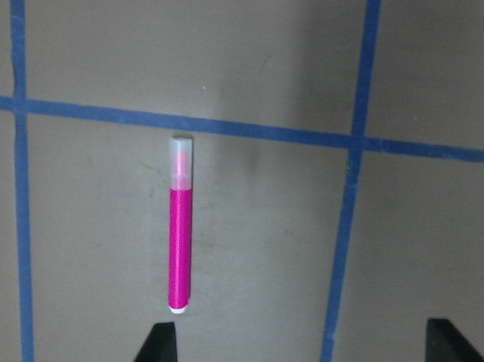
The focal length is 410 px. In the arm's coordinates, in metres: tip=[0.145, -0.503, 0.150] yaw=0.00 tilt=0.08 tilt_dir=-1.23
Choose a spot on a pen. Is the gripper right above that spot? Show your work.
Pen: pixel (181, 145)
Spot straight below the gripper: (279, 221)
Error right in the image: about -0.068 m
Error up in the image: about 0.061 m
Image right, in the arm's axes = (cos(yaw), sin(yaw)) = (cos(0.00), sin(0.00)) = (1.000, 0.000)
Image up, in the arm's axes = (-sin(yaw), cos(yaw)) = (0.000, 1.000)
Move = error right * image right + error up * image up = -0.068 * (1.000, 0.000) + 0.061 * (0.000, 1.000) = (-0.068, 0.061) m
New position = tip + move = (0.145, -0.503) + (-0.068, 0.061) = (0.077, -0.442) m
Length of the move = sqrt((-0.068)^2 + 0.061^2) = 0.091 m
Lined up (within 0.02 m)? 0.091 >= 0.02, so no
